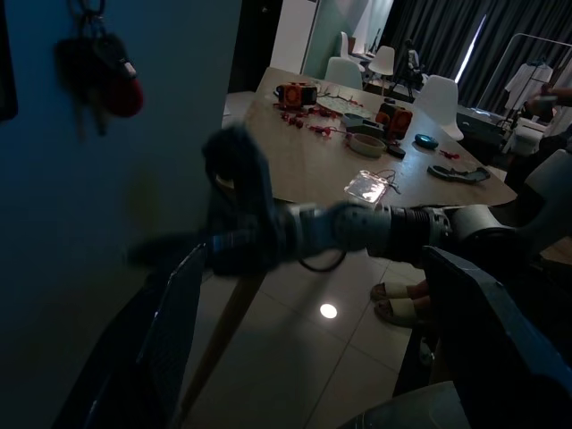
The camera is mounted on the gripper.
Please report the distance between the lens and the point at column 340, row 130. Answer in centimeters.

Estimated at 91.6 centimeters.

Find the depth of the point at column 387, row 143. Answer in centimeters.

Approximately 93.8 centimeters.

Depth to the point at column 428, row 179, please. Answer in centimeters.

The depth is 82.9 centimeters.

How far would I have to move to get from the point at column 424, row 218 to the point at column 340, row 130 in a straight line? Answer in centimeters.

Straight line: 60.7 centimeters.

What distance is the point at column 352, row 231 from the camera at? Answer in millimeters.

The camera is 347 millimeters from the point at column 352, row 231.

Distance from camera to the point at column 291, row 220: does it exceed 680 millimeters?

No.

